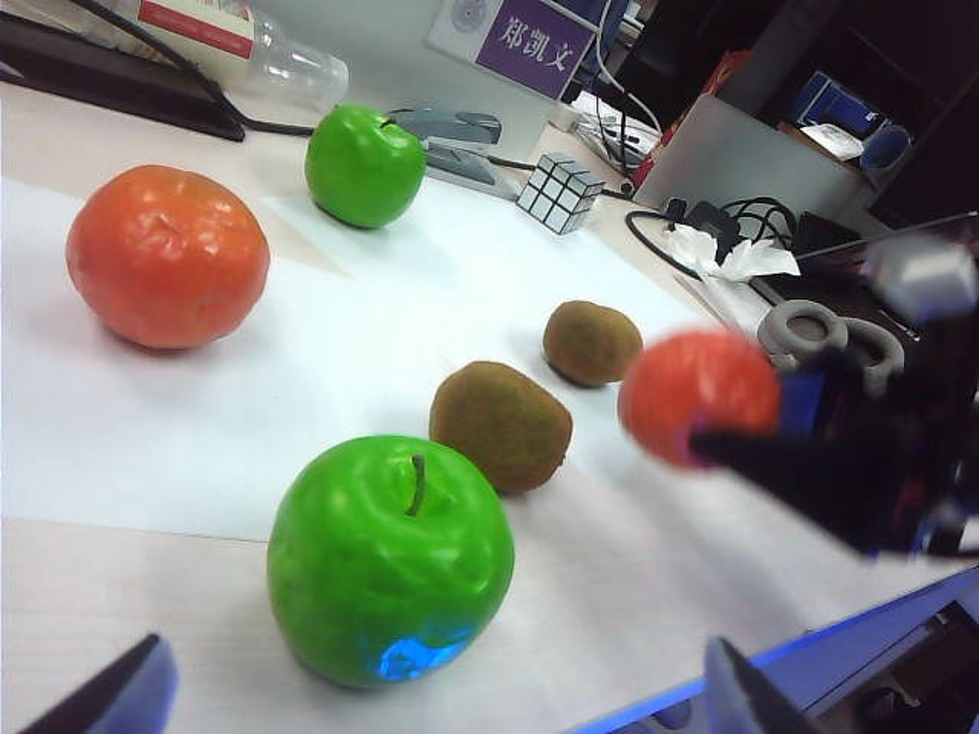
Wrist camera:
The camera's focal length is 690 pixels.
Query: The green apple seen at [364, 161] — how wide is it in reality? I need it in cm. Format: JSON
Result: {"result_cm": 7.7}
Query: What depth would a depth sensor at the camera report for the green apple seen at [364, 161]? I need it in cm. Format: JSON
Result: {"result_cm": 45.9}
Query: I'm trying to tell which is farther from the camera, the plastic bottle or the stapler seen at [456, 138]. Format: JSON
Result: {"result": "stapler"}
